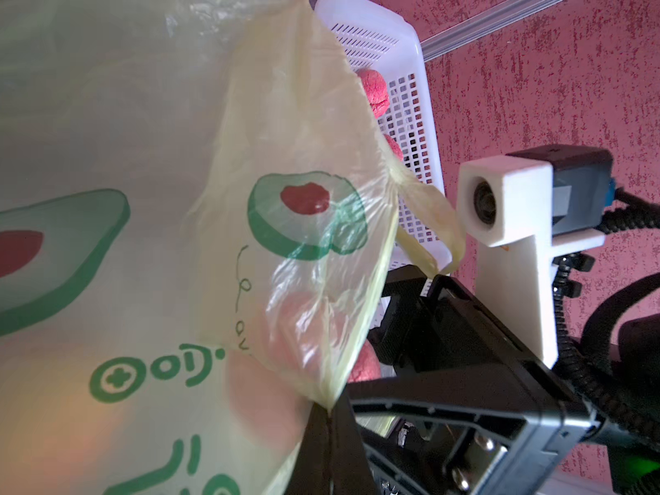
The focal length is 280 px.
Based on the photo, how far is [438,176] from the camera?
0.453 m

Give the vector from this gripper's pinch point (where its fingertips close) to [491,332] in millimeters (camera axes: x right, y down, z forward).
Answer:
(76, -12, 35)

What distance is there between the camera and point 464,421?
98mm

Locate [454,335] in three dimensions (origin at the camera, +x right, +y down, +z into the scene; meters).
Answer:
(0.064, 0.042, 0.144)

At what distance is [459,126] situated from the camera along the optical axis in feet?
2.254

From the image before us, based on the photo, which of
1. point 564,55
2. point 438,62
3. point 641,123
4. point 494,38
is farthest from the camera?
point 438,62

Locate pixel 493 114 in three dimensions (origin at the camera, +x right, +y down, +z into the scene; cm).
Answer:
(38.1, -29.0, 64.2)

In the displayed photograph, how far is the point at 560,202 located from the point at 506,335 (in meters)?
0.061

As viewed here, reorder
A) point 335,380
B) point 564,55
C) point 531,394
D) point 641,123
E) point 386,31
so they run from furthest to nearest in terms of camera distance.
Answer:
point 564,55, point 641,123, point 386,31, point 531,394, point 335,380

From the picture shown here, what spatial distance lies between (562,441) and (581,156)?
9.6cm

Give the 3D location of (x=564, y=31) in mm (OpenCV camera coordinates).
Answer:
(474, -409, 555)

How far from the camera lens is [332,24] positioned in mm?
242

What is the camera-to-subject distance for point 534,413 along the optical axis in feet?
0.312

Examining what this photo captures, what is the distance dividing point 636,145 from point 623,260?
8.06 inches

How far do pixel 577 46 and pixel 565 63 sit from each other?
0.030 meters

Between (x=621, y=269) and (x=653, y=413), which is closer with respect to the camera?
(x=653, y=413)

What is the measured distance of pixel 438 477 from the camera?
4.41 inches

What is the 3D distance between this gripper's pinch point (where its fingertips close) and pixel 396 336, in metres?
0.095

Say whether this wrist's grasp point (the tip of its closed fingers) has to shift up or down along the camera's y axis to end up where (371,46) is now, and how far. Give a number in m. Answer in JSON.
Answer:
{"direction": "up", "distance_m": 0.280}

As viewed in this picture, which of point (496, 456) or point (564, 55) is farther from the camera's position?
point (564, 55)

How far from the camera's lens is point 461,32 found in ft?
2.098

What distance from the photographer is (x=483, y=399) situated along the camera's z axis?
3.91 inches

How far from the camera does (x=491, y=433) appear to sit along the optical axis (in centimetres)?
9.7

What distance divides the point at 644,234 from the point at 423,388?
0.706 metres

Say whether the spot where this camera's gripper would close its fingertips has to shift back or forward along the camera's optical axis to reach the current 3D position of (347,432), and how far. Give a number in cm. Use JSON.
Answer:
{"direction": "back", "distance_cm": 2.2}

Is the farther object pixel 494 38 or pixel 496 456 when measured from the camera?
pixel 494 38
